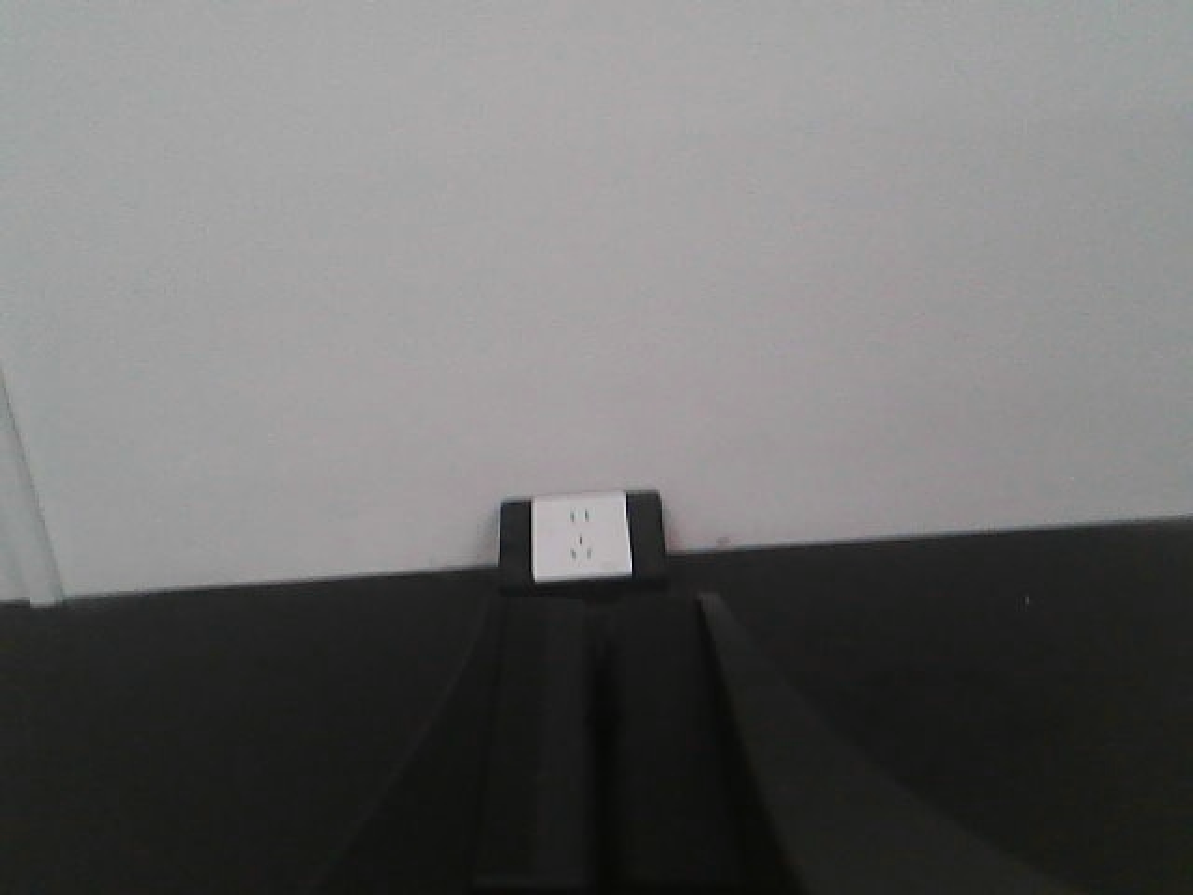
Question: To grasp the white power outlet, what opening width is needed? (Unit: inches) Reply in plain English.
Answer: Edge to edge, the white power outlet spans 3.3 inches.

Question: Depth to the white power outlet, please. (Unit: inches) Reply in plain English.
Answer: In this image, the depth of the white power outlet is roughly 31.6 inches.

